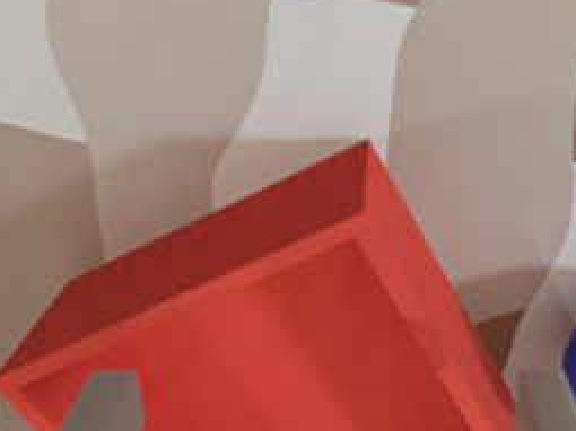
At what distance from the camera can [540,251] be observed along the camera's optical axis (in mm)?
194

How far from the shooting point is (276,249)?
0.508 ft

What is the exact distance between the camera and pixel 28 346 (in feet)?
0.621

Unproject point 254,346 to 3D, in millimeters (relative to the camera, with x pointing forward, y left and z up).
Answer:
(220, 10, -41)

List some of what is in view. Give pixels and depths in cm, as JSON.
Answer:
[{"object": "tray", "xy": [297, 393], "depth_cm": 22.7}]

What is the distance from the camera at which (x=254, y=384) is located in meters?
0.227

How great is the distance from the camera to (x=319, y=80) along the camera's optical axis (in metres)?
0.178

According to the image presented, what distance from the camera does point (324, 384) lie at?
0.224 m

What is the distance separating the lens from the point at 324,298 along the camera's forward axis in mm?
208

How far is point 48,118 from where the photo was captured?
19.5 cm
